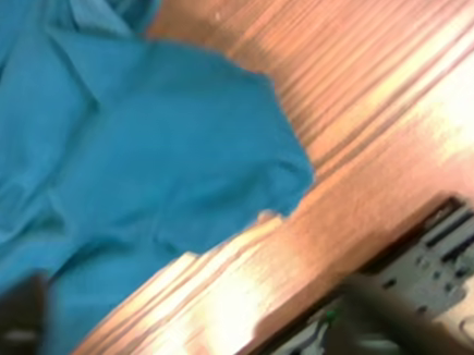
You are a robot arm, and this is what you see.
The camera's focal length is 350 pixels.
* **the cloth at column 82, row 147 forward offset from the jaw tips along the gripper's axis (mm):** 217
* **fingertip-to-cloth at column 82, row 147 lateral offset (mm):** 108 left
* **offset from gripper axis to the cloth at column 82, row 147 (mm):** 108 left and 51 down
